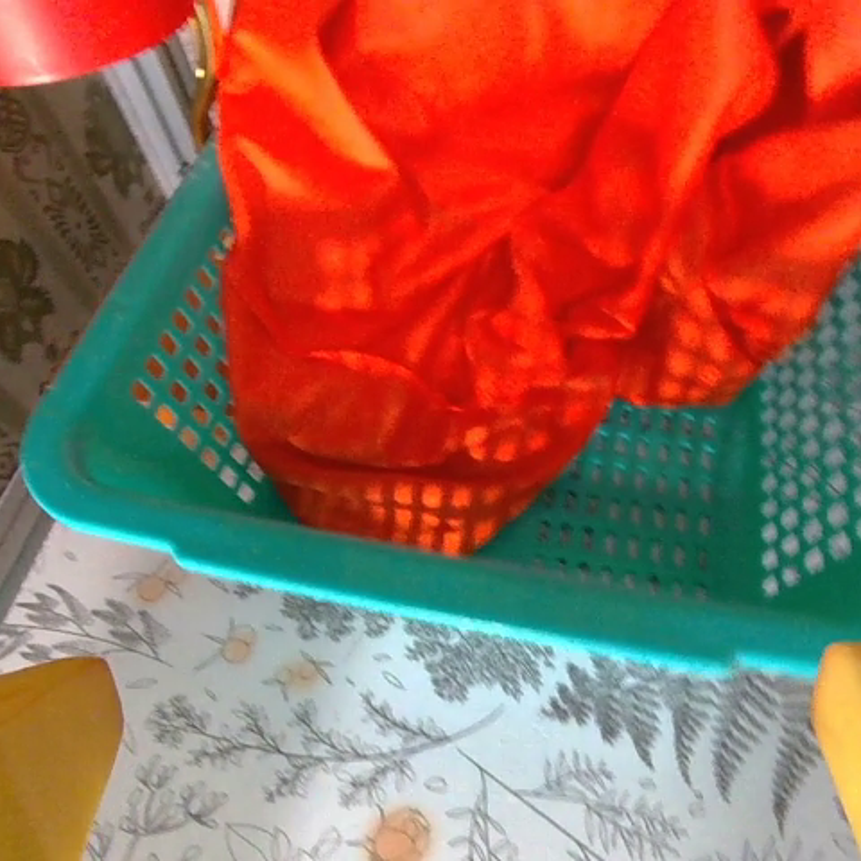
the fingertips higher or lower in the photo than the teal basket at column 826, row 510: lower
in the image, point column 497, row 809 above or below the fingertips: below
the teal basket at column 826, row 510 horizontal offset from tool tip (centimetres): right by 11.9
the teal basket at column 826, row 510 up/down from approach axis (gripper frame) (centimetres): down by 4.9
